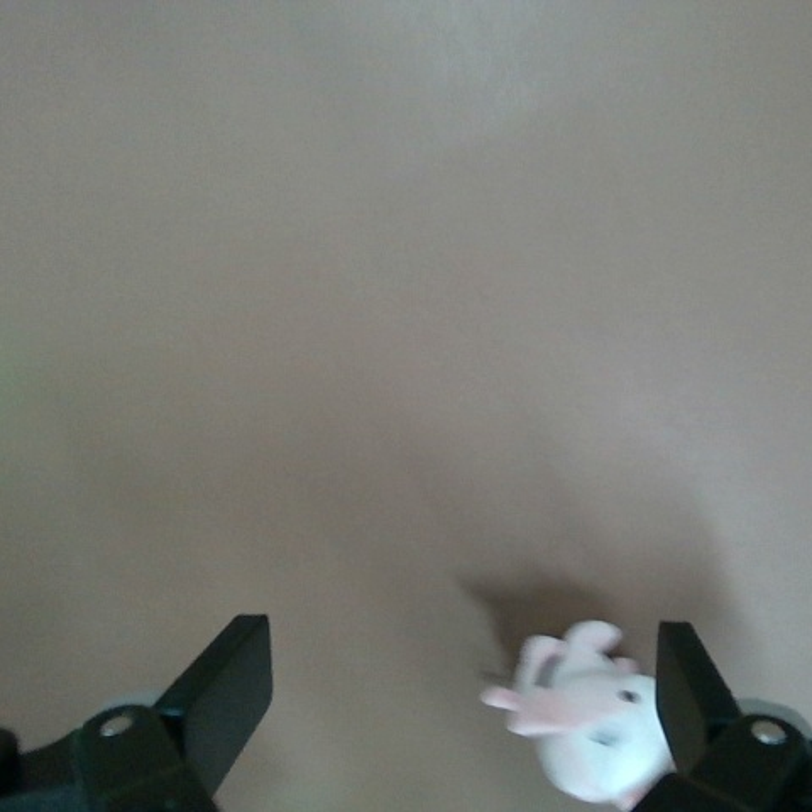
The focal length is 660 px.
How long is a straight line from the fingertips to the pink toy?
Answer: approximately 438 mm
